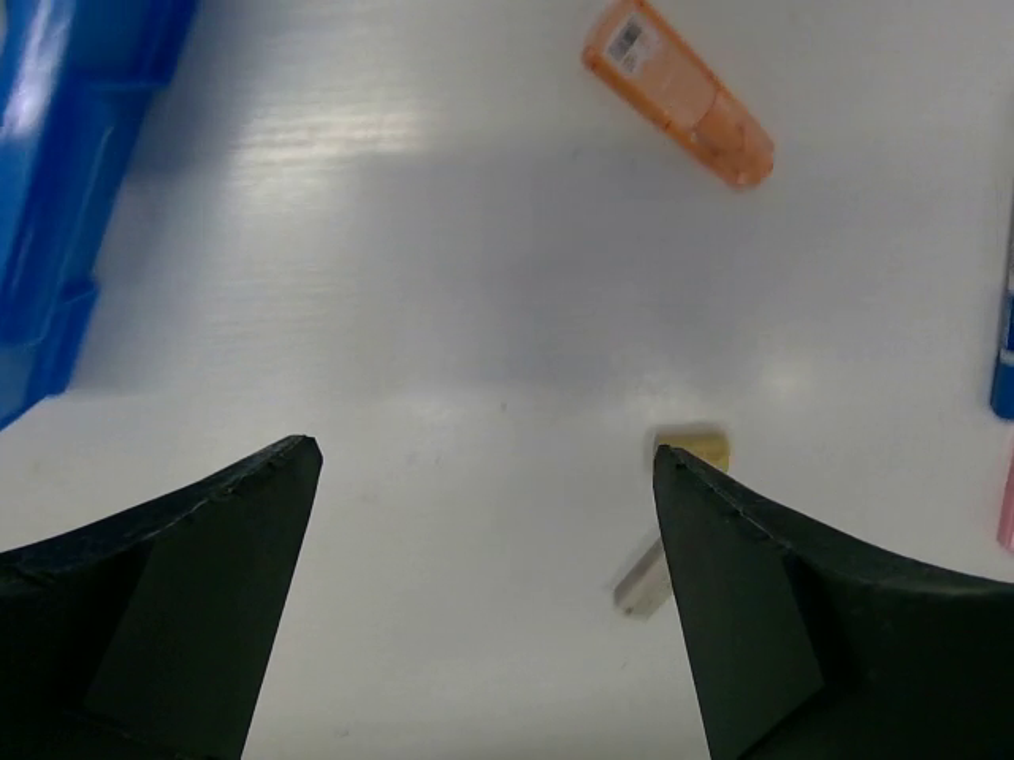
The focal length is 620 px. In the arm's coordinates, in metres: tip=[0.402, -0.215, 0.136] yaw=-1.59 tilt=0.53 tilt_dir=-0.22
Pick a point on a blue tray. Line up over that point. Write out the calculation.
Blue tray: at (86, 64)
Spot straight below the gripper: (461, 324)
Error right in the picture ≈ -0.095 m
Error up in the picture ≈ 0.088 m
Picture right, in the arm's axes = (cos(yaw), sin(yaw)) = (cos(-1.59), sin(-1.59)) = (-0.019, -1.000)
Picture up, in the arm's axes = (-sin(yaw), cos(yaw)) = (1.000, -0.019)
Move = error right × picture right + error up × picture up = -0.095 × (-0.019, -1.000) + 0.088 × (1.000, -0.019) = (0.090, 0.093) m
Goal = tip + move = (0.402, -0.215) + (0.090, 0.093) = (0.492, -0.122) m
Length of the move = √(0.090² + 0.093²) = 0.129 m
Lined up already (within 0.02 m)? 0.129 ≥ 0.02, so no
